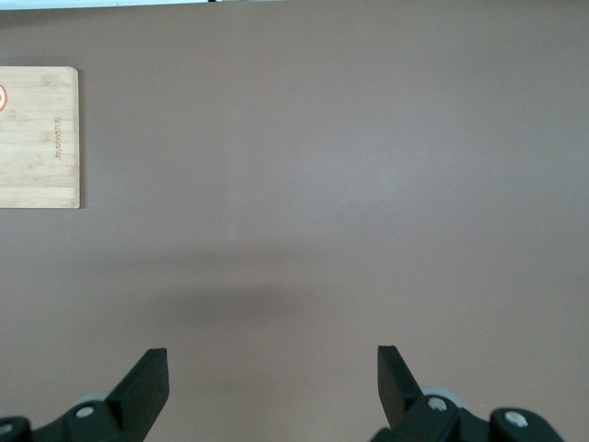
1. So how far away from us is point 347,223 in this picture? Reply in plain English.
60 centimeters.
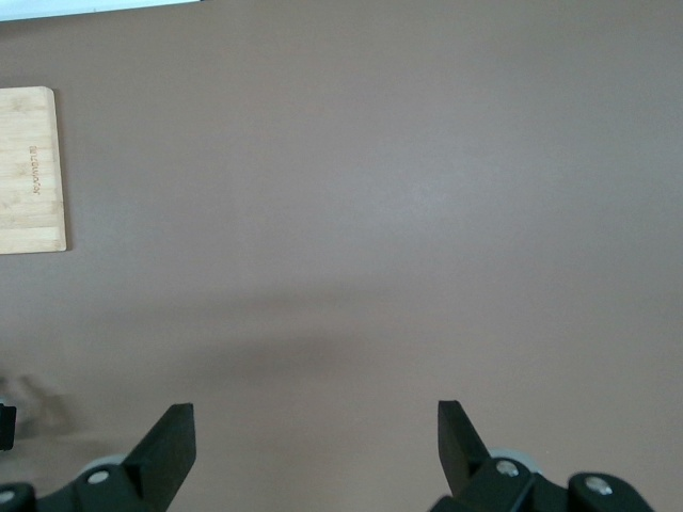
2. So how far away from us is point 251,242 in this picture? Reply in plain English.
61 centimeters.
